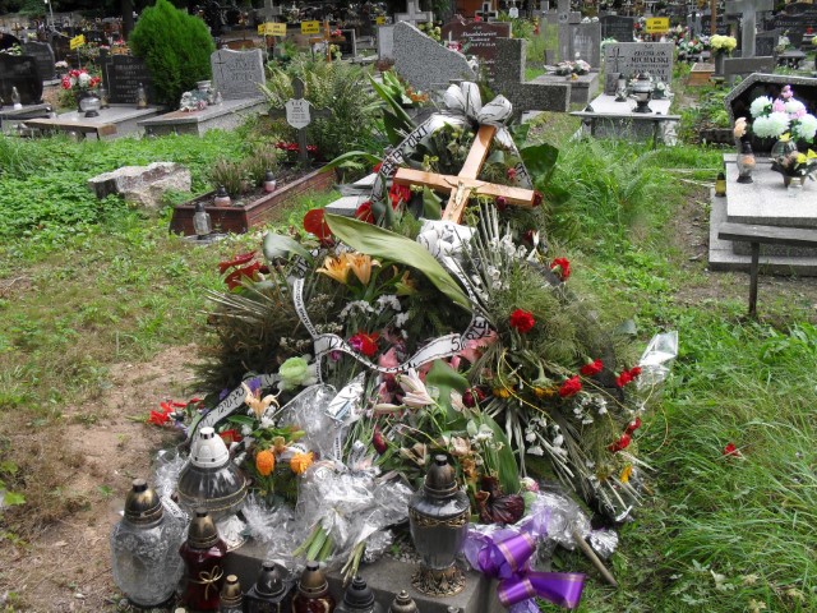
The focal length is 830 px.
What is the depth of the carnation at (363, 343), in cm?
245.0
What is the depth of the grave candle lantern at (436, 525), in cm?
181.7
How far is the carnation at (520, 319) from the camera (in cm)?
278.0
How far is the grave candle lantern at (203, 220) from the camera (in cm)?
555.0
